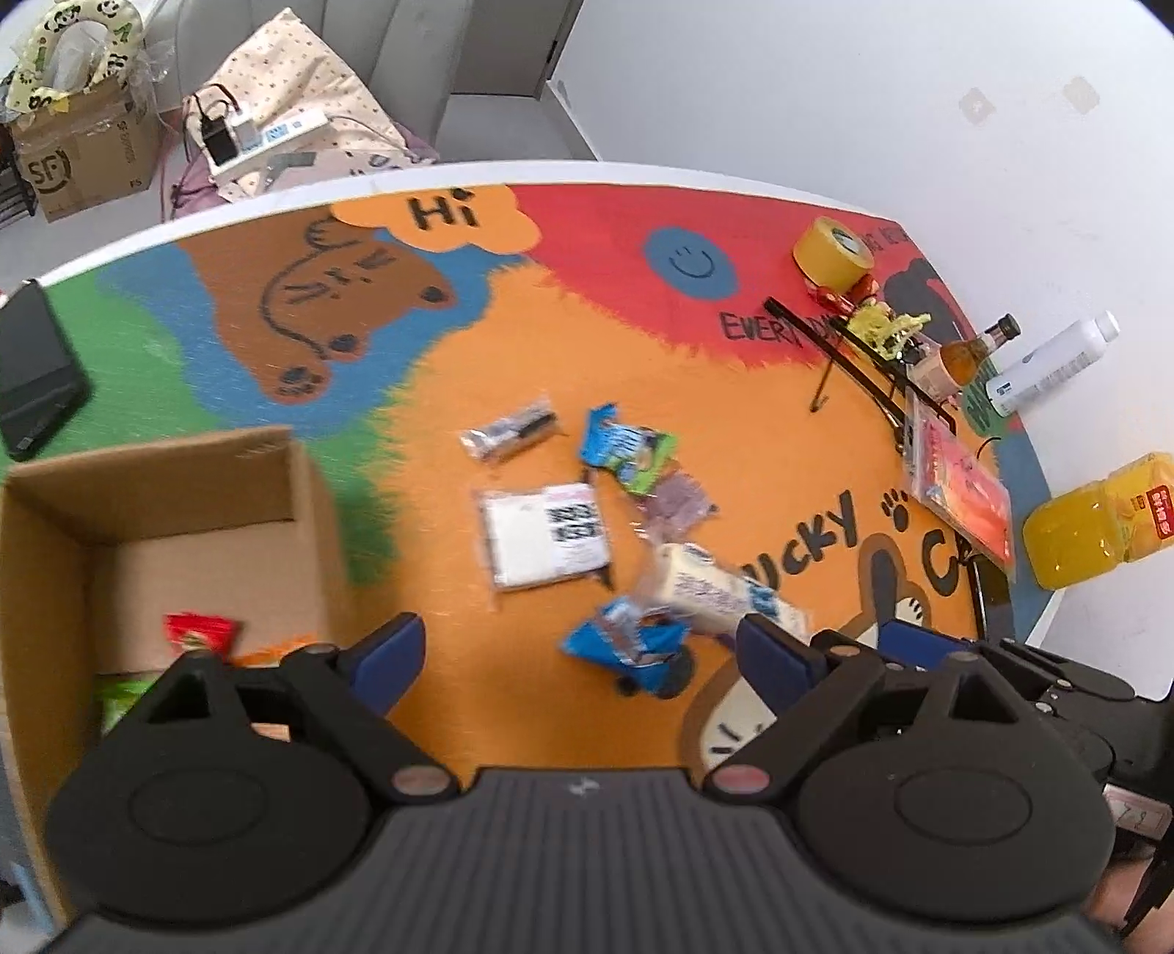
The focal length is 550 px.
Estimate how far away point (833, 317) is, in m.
0.488
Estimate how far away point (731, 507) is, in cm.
37.9
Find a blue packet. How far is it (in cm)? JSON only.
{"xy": [633, 647], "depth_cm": 28.8}
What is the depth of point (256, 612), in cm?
24.5
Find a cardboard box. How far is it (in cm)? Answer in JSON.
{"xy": [226, 525], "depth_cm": 24.9}
